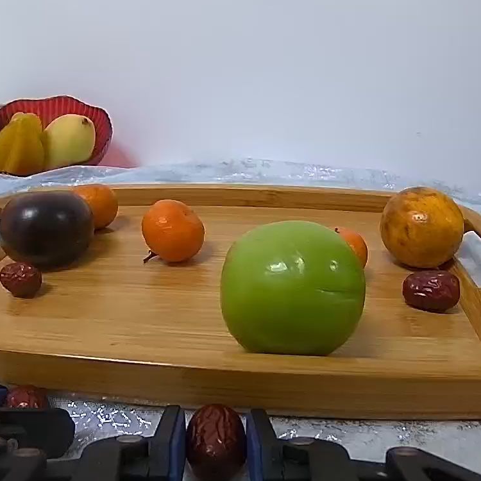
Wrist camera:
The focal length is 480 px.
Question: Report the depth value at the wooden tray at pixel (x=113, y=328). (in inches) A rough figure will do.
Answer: ~9 inches

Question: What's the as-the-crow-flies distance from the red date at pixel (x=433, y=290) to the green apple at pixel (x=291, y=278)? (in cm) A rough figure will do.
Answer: ~10 centimetres

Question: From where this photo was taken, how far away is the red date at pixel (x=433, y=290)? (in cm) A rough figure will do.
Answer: ~23 centimetres

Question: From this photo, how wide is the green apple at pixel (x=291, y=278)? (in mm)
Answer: ~55 millimetres

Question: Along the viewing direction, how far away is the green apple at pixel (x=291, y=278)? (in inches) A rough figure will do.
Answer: ~7 inches

